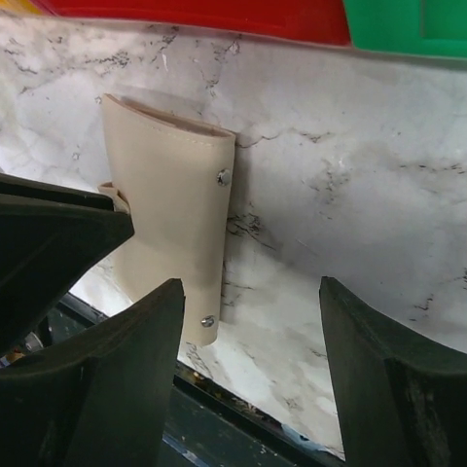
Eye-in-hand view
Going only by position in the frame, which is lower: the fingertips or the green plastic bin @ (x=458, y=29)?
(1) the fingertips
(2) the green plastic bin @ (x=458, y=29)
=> (1) the fingertips
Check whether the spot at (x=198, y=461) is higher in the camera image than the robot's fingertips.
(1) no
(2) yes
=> (1) no
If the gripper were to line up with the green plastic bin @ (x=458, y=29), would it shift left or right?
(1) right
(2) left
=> (1) right
